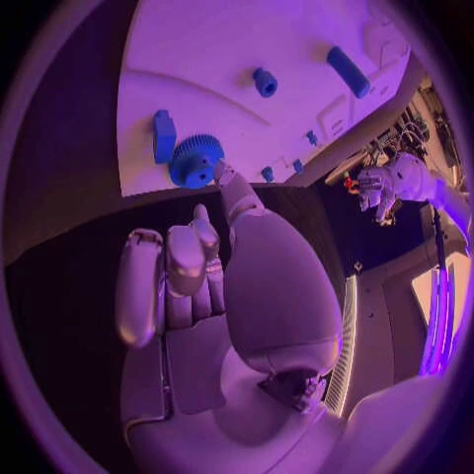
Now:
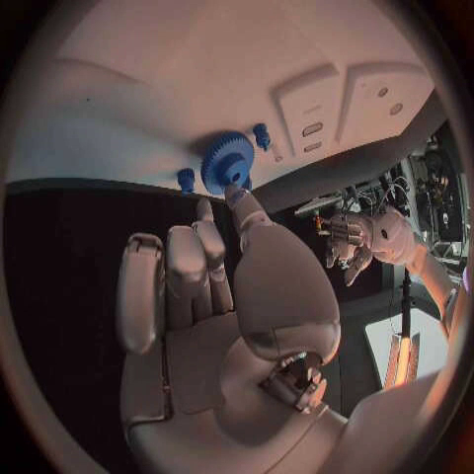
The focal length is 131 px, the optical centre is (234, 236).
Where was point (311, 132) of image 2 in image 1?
[336, 125]
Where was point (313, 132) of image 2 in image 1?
[337, 125]
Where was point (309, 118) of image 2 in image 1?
[335, 120]
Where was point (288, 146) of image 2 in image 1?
[323, 135]
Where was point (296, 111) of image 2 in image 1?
[329, 120]
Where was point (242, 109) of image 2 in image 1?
[303, 127]
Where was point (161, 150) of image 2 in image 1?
[261, 157]
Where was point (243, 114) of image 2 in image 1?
[303, 129]
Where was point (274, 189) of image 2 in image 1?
[313, 164]
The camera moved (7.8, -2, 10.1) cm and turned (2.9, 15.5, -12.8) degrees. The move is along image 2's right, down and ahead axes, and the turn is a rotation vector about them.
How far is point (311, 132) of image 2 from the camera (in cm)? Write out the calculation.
Match in image 1: (336, 125)
Lens distortion: too large to triangulate
Depth by eye ≈ 11.1 cm
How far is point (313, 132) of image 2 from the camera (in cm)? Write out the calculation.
Match in image 1: (337, 125)
Lens distortion: too large to triangulate
Depth by eye ≈ 11.1 cm
